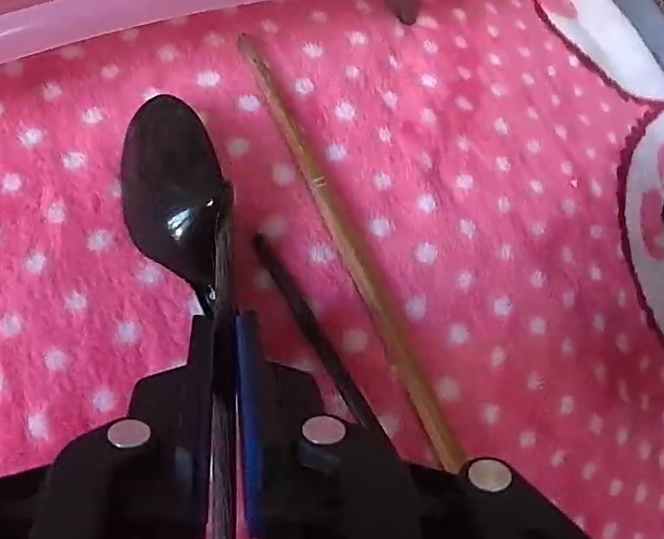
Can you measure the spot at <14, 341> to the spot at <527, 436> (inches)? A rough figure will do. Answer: Somewhere around 6in.
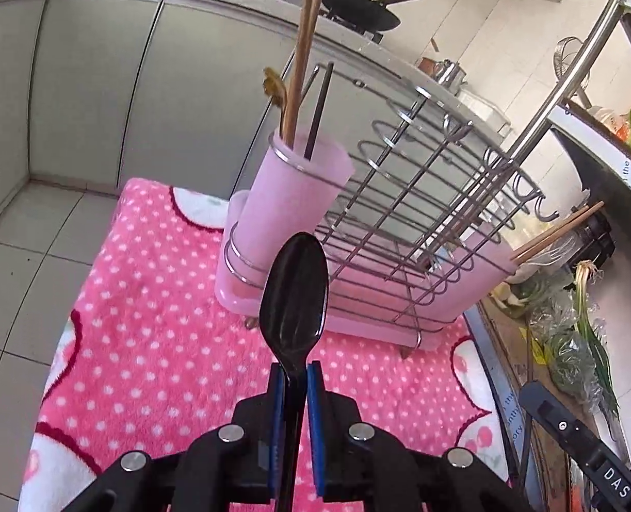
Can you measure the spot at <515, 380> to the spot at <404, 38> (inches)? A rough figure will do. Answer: Somewhere around 56in.
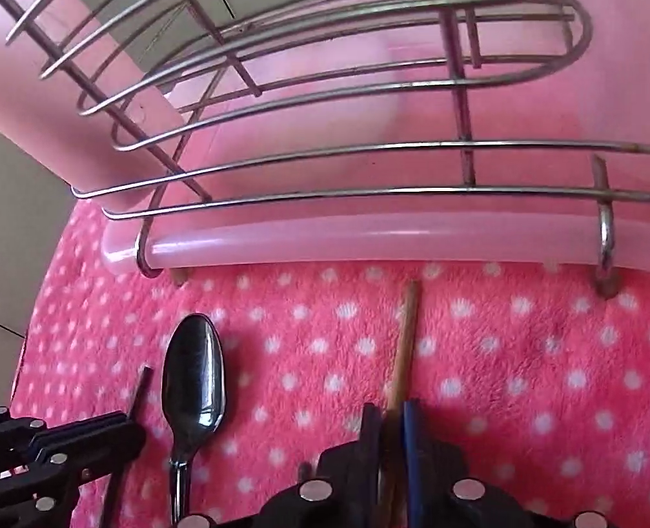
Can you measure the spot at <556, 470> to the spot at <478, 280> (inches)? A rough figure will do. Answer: Somewhere around 3in.
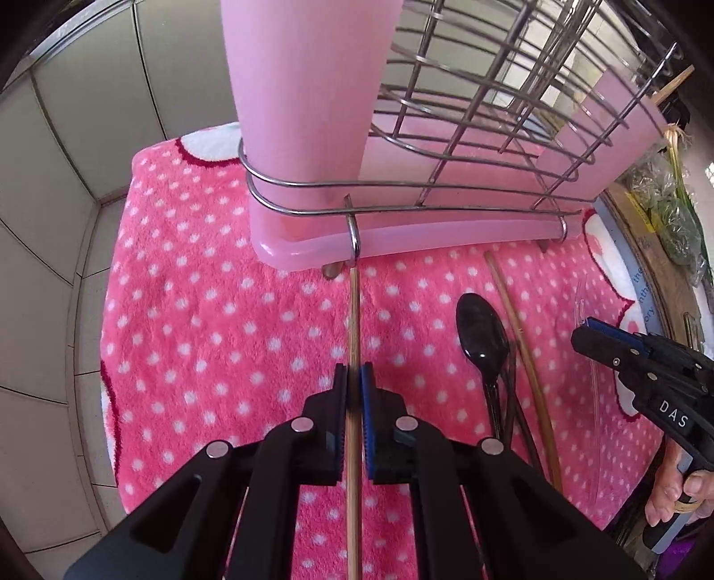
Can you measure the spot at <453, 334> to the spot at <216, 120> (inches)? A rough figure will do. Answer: Somewhere around 35in.
